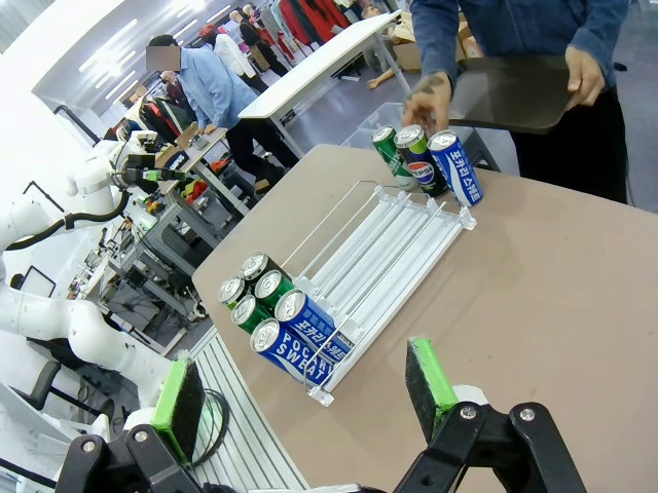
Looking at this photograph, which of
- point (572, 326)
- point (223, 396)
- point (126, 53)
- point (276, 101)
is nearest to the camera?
point (572, 326)

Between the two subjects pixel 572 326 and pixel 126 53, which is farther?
pixel 126 53

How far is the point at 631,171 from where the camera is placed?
1.36m

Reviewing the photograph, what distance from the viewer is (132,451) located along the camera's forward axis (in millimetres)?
83

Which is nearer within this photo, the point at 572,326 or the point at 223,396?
the point at 572,326

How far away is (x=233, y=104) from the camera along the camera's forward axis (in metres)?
2.31

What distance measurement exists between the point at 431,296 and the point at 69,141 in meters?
3.94

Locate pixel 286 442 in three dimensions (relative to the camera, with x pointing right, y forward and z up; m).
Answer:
(-0.068, 0.530, -0.293)

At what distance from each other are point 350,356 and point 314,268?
25.6 centimetres

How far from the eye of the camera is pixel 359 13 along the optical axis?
3727mm

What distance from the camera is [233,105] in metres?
2.32

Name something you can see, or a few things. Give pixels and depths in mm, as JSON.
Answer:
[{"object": "dark tray", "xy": [514, 92], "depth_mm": 627}]

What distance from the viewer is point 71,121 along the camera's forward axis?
3349mm

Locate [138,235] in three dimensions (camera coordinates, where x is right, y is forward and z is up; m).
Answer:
(-1.365, 2.424, 0.136)

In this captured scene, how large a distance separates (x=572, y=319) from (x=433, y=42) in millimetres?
590

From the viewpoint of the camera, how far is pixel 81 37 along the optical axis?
9.617 feet

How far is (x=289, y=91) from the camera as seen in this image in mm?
2003

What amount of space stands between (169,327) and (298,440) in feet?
9.57
